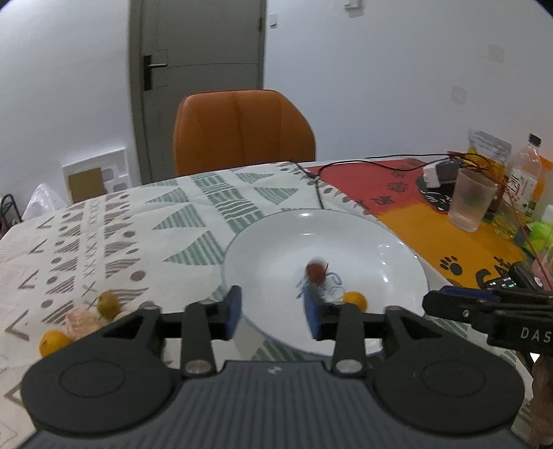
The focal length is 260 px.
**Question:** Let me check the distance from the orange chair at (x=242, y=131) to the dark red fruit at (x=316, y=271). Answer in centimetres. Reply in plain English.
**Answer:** I get 65.5 cm.

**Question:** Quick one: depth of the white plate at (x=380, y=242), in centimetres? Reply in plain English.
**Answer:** 29.4 cm.

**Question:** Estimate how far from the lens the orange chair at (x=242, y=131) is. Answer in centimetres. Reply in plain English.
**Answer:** Roughly 78.8 cm from the viewpoint.

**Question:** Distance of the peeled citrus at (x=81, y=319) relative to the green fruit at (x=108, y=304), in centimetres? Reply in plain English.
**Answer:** Approximately 3.5 cm.

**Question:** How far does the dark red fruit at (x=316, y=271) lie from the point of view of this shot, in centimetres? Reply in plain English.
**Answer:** It's 26.3 cm away.

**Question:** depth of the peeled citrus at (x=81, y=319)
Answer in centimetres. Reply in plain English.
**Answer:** Maybe 18.9 cm.

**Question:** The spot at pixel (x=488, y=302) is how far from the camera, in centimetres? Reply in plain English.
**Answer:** I'd estimate 11.4 cm.

